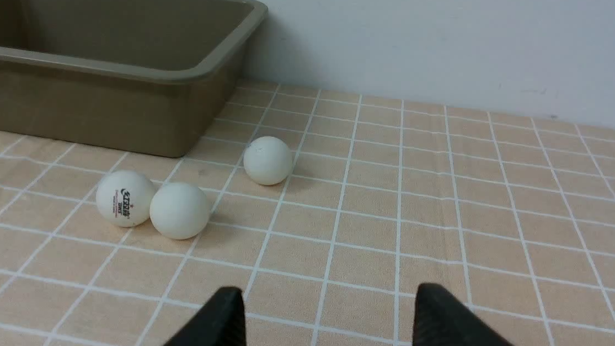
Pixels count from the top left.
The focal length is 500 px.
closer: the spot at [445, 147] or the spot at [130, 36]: The spot at [445, 147]
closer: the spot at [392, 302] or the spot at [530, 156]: The spot at [392, 302]
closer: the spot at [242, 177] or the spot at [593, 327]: The spot at [593, 327]
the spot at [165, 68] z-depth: 0.579 metres
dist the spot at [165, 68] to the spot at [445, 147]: 0.324 metres
